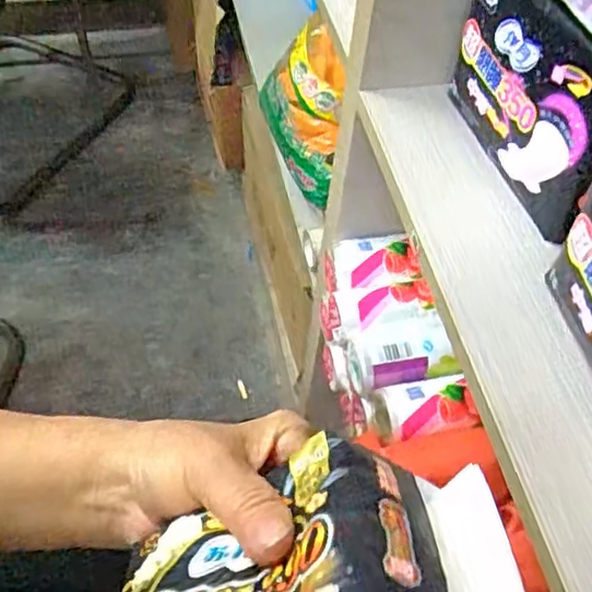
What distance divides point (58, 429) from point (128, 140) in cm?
115.1

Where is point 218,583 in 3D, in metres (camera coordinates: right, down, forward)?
(-0.026, 0.099, 0.247)

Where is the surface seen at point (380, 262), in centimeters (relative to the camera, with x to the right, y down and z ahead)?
(7.9, -3.1, 64.7)

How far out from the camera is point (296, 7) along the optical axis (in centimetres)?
115.7

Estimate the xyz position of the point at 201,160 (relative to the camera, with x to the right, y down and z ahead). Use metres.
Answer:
(-0.183, -0.264, 1.345)

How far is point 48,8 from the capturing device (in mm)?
1407

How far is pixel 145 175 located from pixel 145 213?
90 millimetres

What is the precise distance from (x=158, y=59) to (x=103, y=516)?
143.0 cm

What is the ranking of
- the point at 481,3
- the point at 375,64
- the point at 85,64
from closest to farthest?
the point at 481,3 → the point at 375,64 → the point at 85,64

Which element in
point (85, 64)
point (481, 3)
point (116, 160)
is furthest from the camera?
point (85, 64)

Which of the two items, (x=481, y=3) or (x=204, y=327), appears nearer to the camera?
(x=481, y=3)

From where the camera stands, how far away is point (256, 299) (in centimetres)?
123.5

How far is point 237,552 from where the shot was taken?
10.10 inches

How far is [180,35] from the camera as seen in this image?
150.6 cm

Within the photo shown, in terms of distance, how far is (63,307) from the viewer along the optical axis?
1205 millimetres

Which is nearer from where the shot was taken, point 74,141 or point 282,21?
point 282,21

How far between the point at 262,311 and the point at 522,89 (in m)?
0.854

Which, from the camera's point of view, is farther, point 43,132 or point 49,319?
point 43,132

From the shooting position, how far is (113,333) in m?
1.208

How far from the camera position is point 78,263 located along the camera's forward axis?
124.8 cm

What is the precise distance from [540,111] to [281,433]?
9.70 inches

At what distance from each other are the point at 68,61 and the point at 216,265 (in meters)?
0.618

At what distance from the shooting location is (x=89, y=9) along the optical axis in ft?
4.669
